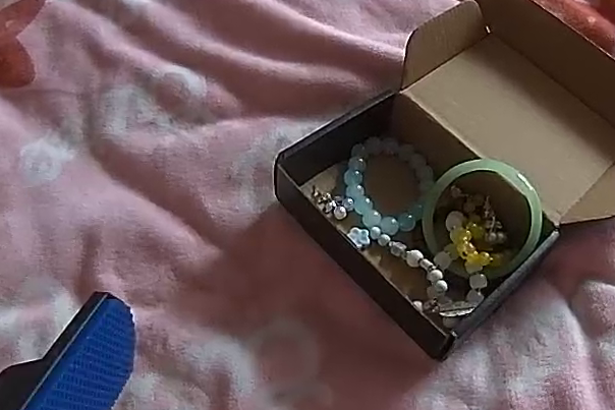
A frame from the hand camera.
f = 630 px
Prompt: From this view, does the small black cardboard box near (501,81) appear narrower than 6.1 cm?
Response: nope

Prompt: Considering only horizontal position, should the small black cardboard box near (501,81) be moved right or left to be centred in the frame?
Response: left

